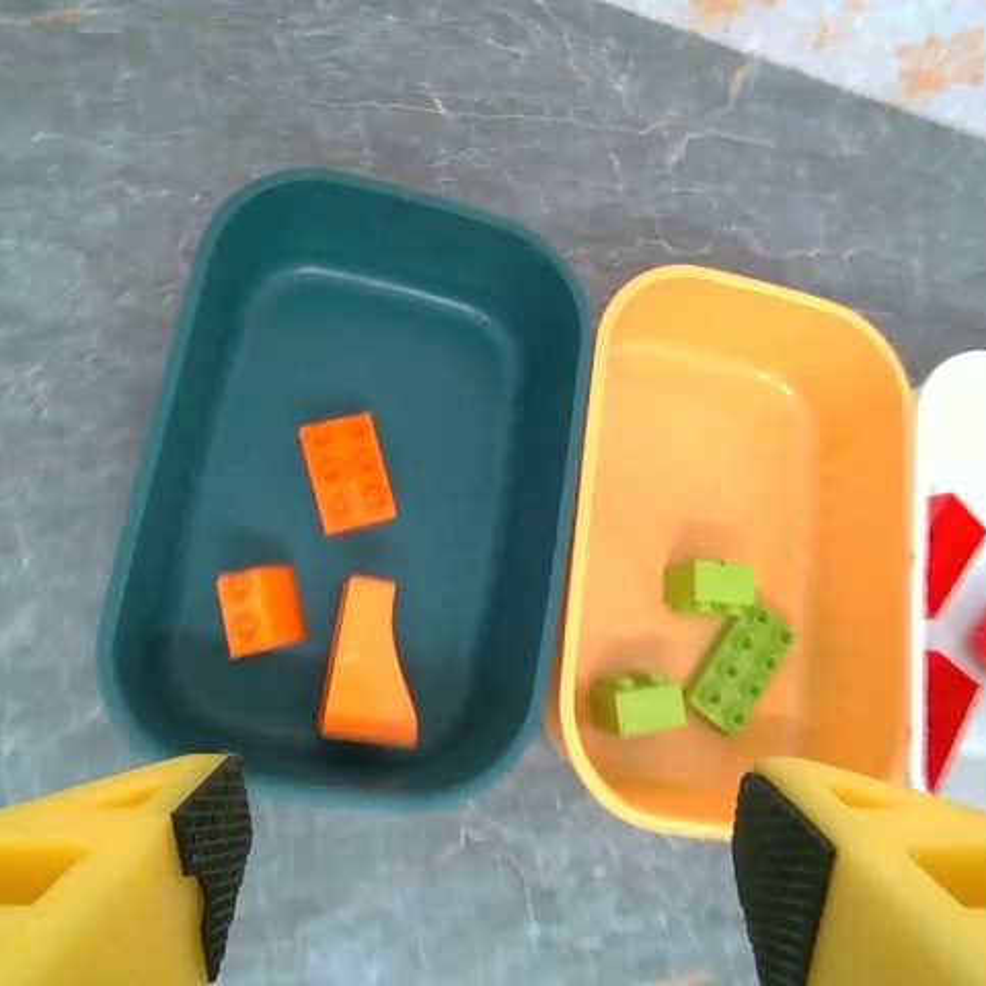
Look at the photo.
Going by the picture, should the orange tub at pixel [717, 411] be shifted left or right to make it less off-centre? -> left
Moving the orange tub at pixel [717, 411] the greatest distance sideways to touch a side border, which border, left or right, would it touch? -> left
